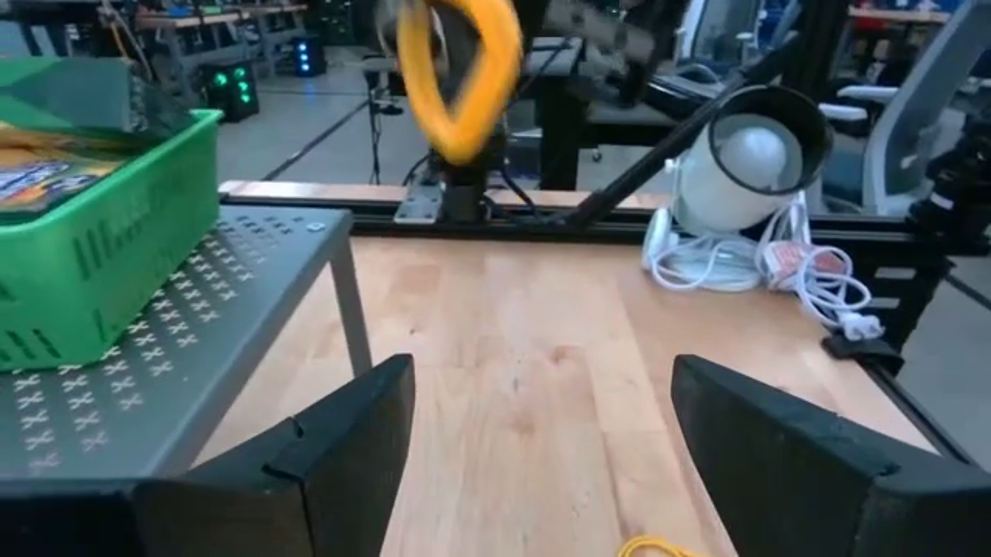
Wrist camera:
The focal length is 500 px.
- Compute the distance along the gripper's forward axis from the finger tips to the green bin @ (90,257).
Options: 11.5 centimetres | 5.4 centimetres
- 5.4 centimetres
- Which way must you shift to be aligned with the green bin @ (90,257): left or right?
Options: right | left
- left
